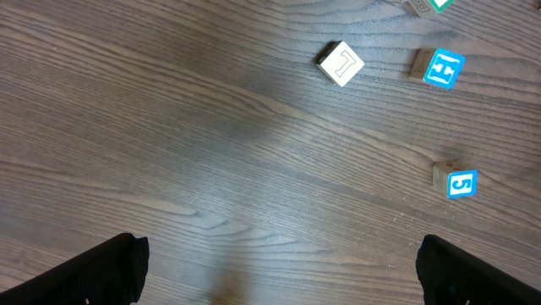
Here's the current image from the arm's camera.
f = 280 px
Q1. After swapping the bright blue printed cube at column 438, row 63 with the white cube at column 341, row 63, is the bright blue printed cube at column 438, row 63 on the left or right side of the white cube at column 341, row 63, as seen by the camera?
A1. left

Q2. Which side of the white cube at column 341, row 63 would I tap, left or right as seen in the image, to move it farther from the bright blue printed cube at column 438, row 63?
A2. right

